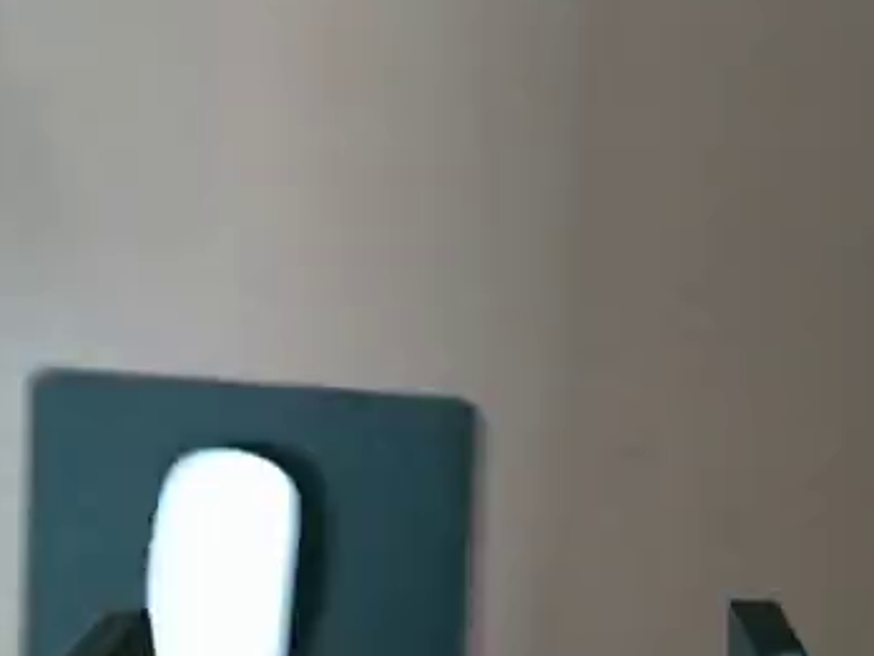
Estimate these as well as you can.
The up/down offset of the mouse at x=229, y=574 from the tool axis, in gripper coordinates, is 0.107m down.
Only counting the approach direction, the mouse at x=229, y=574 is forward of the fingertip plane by 0.254m.
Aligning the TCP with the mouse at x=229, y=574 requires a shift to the left.
